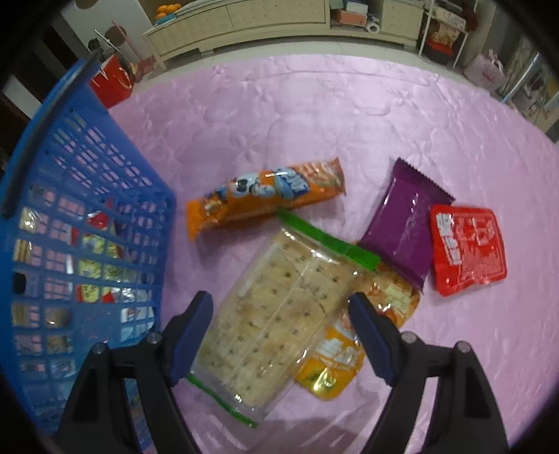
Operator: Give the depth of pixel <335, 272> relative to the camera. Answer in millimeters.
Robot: 120
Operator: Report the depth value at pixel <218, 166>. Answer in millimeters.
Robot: 155
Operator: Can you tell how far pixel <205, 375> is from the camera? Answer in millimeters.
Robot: 111
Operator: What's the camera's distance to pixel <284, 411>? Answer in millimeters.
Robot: 103
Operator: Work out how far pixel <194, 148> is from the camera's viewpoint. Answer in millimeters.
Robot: 164
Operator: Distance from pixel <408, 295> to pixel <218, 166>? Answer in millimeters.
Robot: 161
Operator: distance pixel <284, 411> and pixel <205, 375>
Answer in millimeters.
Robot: 56
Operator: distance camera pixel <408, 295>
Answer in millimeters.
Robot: 110
